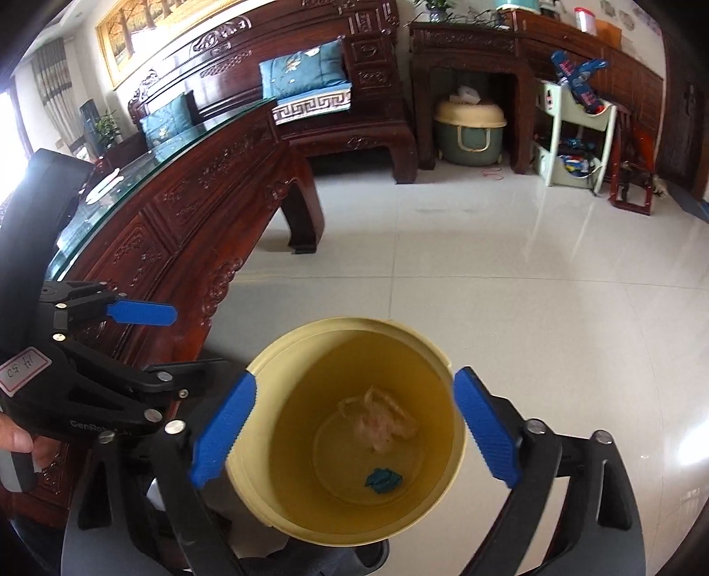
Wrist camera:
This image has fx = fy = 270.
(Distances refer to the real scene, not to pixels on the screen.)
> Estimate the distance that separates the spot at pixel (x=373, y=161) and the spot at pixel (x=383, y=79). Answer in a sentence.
Measured point to point, the spot at pixel (x=373, y=161) and the spot at pixel (x=383, y=79) are 481mm apart.
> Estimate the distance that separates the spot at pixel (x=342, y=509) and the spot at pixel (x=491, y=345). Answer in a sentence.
Measured point to point, the spot at pixel (x=342, y=509) and the spot at pixel (x=491, y=345) are 467mm apart.
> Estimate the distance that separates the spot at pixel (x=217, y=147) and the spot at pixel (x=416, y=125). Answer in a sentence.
Measured point to point, the spot at pixel (x=217, y=147) and the spot at pixel (x=416, y=125) are 881mm apart.
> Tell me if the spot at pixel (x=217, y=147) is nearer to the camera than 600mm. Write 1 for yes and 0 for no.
1
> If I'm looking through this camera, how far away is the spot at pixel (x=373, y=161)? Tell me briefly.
The camera depth at the spot at pixel (x=373, y=161) is 1226mm.
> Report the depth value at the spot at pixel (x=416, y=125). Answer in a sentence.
The spot at pixel (x=416, y=125) has a depth from the camera of 958mm.
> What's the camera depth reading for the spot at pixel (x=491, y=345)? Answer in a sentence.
From the lens, the spot at pixel (x=491, y=345) is about 568mm away.
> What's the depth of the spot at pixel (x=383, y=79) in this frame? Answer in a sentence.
In this image, the depth of the spot at pixel (x=383, y=79) is roughly 765mm.
